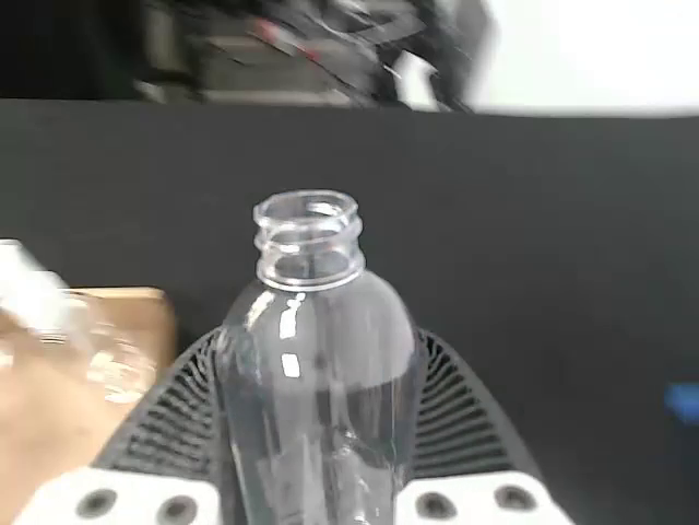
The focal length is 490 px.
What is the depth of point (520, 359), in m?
0.36
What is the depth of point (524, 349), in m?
0.36
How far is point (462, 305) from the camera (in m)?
0.38
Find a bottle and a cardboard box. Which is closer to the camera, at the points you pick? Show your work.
Bottle: at (321, 360), depth ≈ 10.5 cm
Cardboard box: at (57, 418), depth ≈ 32.7 cm
Compare the depths: 10.5 < 32.7
Closer: bottle
